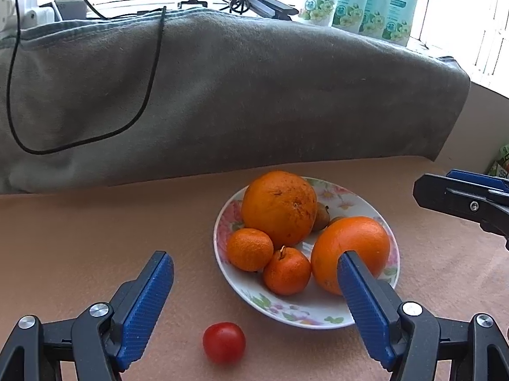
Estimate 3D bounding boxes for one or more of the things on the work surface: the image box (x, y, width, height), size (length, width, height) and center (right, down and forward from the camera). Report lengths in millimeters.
1. red tomato: [203, 322, 43, 42], [29, 28, 24], [-23, 115, 177] mm

